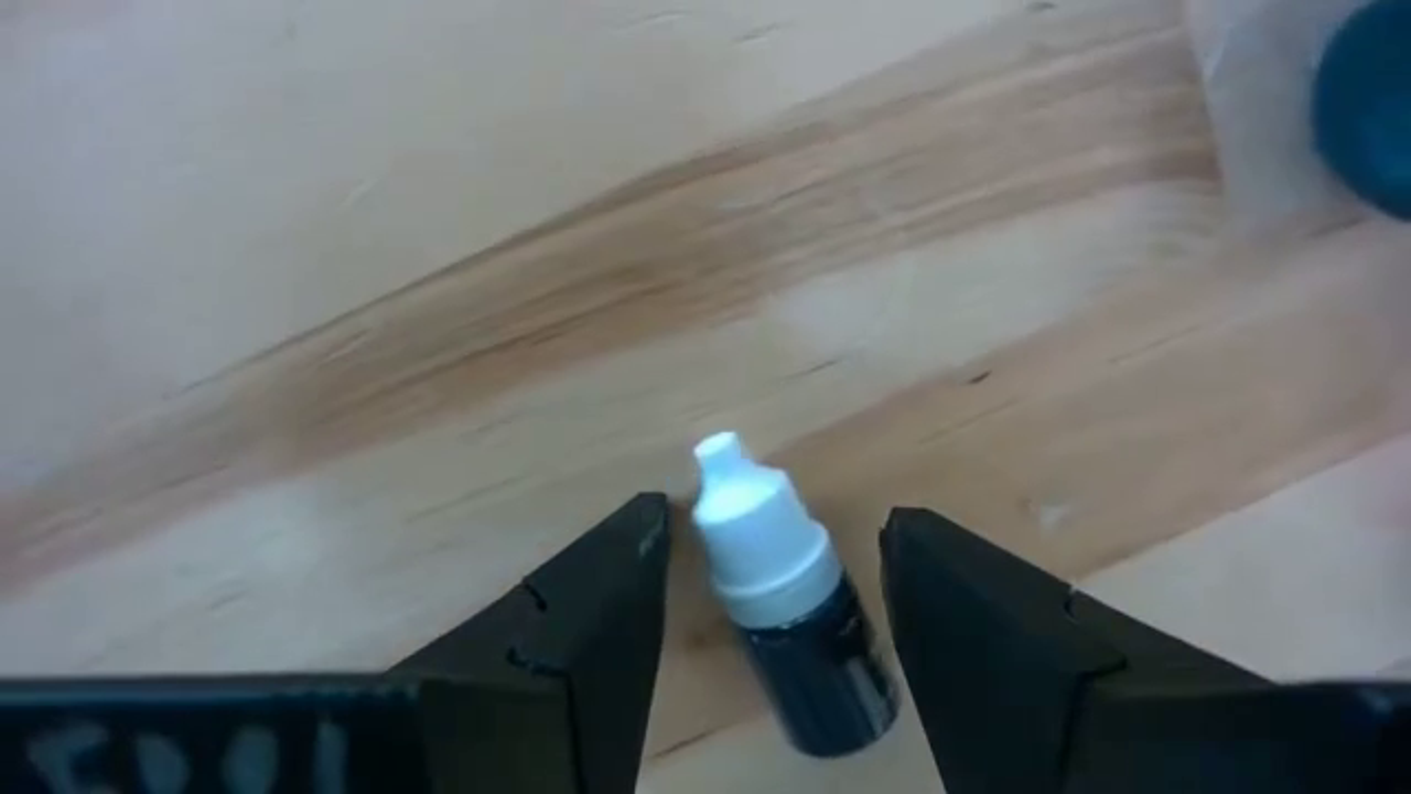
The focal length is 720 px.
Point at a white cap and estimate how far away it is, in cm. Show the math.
Location: (777, 570)
Edge pixels: (709, 437), (799, 619)
Span in pixels = sqrt((799 - 709)^2 + (619 - 437)^2) = 203 px
Physical span ≈ 2.8 cm
Depth = focal length * physical span / span in pixels = 720 * 2.8 / 203 = 9.9 cm
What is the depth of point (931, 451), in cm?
10.4
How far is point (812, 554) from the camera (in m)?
0.100
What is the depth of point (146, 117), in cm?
8.5
